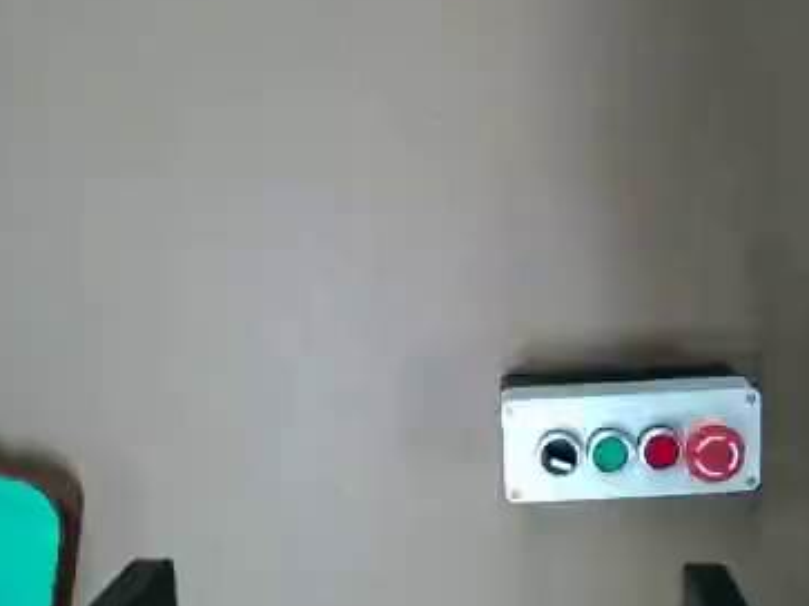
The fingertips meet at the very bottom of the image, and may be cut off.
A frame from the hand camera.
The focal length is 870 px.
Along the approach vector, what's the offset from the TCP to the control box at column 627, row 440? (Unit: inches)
15.8 in from the fingertips.
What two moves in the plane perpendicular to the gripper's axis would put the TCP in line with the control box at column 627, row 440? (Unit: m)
The alignment correction needed for the control box at column 627, row 440 in the end effector's frame is 0.097 m to the right and 0.093 m down.
